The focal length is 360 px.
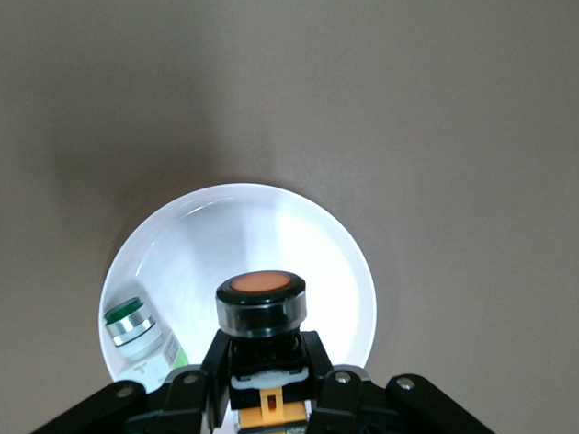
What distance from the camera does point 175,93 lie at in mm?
230

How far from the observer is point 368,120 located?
24.9cm

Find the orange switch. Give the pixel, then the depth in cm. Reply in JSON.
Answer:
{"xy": [261, 314], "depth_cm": 12.4}

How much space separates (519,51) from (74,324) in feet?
1.21

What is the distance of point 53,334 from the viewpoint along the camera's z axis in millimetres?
236

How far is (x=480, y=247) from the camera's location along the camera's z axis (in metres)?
0.27

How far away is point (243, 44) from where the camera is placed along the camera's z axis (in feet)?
0.76

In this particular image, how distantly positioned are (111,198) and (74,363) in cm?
11.6

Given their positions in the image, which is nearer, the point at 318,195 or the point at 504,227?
the point at 318,195

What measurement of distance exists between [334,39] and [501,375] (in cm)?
29.2

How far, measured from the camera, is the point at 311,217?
0.785ft

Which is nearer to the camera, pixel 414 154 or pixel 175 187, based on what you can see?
pixel 175 187

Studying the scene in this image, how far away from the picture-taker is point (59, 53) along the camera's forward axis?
0.22m

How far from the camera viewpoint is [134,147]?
230 millimetres

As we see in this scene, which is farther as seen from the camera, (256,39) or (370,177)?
(370,177)

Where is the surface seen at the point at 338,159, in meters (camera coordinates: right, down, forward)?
(0.034, -0.040, 0.249)

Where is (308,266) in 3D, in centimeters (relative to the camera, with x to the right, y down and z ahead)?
(1.3, 3.4, 24.8)

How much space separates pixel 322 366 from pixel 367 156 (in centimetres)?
16.5
